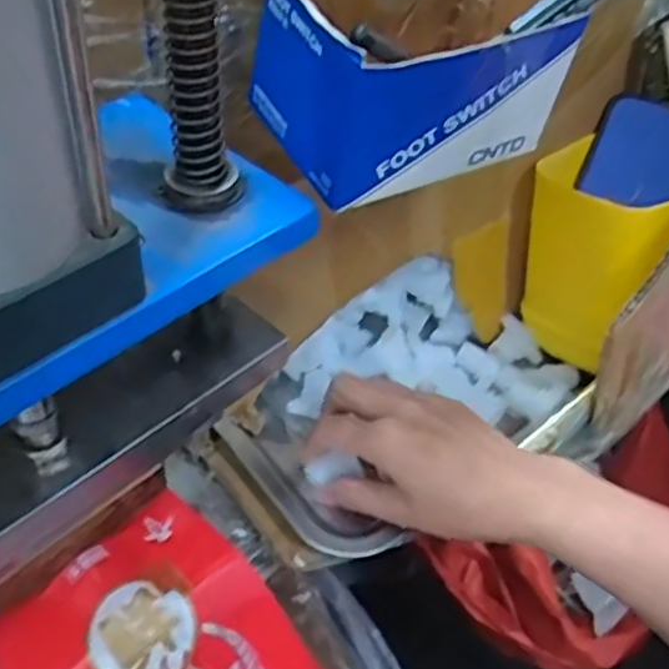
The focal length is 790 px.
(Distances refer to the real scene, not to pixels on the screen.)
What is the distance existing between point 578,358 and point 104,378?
0.33 meters

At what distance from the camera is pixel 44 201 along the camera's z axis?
0.743 feet

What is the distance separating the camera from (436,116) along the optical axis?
0.32m

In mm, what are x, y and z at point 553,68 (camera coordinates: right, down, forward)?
(96, -117, 344)

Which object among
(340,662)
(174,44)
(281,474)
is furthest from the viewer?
(340,662)

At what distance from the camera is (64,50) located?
201 mm

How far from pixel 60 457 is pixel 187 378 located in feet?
0.21

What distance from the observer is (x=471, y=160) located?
356 mm

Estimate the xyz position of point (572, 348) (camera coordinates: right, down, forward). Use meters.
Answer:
(0.160, 0.009, 0.536)

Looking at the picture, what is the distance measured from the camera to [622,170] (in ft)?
1.80

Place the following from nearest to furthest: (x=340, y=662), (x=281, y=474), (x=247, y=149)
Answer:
(x=247, y=149), (x=281, y=474), (x=340, y=662)

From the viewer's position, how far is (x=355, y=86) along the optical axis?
0.943 feet

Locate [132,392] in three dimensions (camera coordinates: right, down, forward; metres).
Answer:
(-0.089, 0.026, 0.346)

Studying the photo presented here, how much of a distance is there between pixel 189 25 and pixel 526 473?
0.27 meters

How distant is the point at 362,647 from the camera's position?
54.5cm

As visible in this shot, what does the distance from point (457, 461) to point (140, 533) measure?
166mm

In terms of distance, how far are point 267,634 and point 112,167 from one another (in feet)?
0.77

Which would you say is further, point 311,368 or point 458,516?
point 311,368

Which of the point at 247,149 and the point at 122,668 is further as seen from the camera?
the point at 247,149

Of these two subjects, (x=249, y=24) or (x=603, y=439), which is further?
(x=603, y=439)

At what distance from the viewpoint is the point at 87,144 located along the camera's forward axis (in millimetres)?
222

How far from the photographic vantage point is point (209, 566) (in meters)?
0.39

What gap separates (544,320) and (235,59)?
0.922 feet
